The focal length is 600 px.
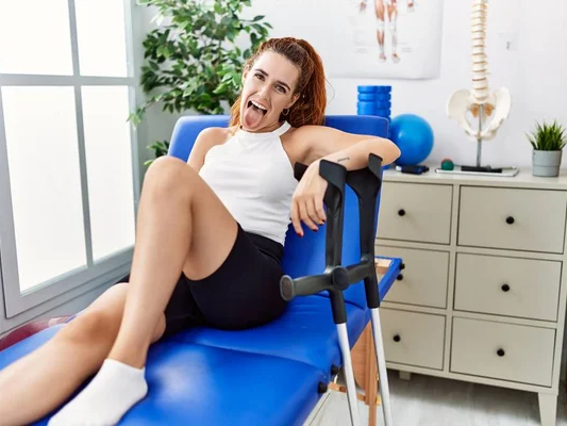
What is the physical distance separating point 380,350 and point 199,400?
49 cm

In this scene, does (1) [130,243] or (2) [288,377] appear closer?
(2) [288,377]

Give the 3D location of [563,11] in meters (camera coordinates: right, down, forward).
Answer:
(1.00, -0.72, 2.13)

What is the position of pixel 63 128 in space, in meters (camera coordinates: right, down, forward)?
(-0.78, -0.30, 2.12)

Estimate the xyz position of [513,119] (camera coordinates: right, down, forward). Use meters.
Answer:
(0.86, -0.35, 2.25)

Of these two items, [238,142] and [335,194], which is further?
[238,142]

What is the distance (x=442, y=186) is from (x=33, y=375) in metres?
1.40

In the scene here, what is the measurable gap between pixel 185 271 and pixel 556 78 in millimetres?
1624

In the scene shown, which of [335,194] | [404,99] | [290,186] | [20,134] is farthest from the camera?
[404,99]

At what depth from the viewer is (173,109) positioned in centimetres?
253

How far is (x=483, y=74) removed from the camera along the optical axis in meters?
2.04

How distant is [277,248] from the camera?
58.7 inches

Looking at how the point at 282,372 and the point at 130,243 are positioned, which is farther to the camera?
the point at 130,243

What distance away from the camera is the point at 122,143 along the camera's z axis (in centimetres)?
248

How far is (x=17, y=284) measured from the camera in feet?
6.22

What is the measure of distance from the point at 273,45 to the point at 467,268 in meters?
1.03

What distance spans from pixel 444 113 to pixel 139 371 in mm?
1674

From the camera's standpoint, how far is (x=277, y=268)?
4.47ft

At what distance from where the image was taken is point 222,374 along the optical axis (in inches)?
44.8

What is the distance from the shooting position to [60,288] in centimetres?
209

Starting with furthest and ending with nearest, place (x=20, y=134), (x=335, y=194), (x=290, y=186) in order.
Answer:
(x=20, y=134)
(x=290, y=186)
(x=335, y=194)

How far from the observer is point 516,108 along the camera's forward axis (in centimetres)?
224

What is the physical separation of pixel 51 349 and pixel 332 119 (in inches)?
35.7
